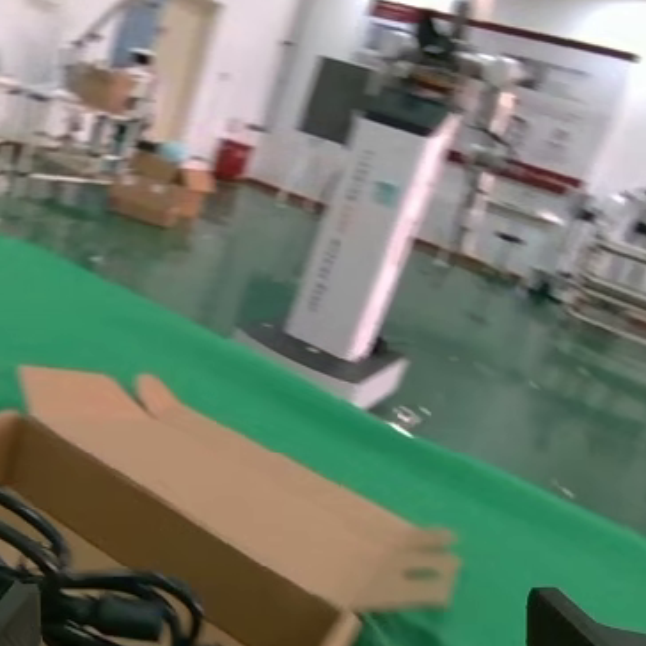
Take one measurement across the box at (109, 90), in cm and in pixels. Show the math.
Physical span ~ 48.3 cm
Endpoints: (69, 85), (133, 94)
Apparent span = sqrt((133 - 69)**2 + (94 - 85)**2) = 65 px
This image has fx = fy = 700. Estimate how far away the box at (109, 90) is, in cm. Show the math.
Distance = focal length * physical span / apparent span = 700 * 48.3 / 65 = 520.2 cm
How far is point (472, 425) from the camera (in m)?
3.159
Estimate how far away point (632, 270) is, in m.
5.803
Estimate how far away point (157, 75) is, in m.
6.115
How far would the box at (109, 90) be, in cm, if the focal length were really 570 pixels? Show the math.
Distance = focal length * physical span / apparent span = 570 * 48.3 / 65 = 423.6 cm
